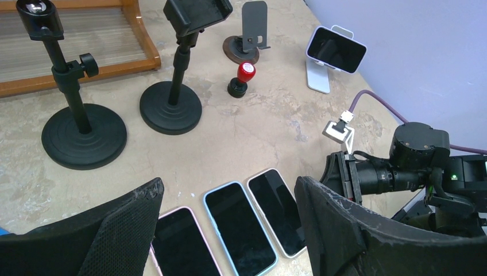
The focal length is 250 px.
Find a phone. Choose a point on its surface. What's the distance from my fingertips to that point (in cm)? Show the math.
Where the fingertips would meet: at (234, 182), depth ≈ 14.8 cm
Phone: at (237, 224), depth ≈ 39.9 cm
Ahead = object depth - fingertip depth = 39.9 - 14.8 = 25.1 cm
Right of the fingertips ≈ -0.8 cm
Down from the fingertips ≈ 11.1 cm
Distance = √(ahead² + right² + down²) = √(25.1² + (-0.8)² + 11.1²) = 27.5 cm
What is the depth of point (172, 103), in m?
0.44
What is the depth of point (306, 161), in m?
0.52
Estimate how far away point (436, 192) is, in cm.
36.0
